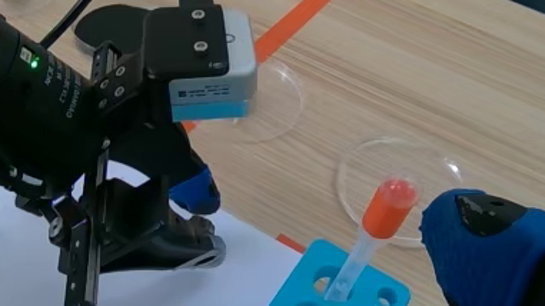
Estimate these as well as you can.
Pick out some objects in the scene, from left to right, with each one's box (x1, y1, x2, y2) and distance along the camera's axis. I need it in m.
- clear petri dish: [195, 59, 305, 143]; 0.426 m
- orange capped tube: [325, 177, 419, 302]; 0.176 m
- clear petri dish: [336, 137, 463, 247]; 0.397 m

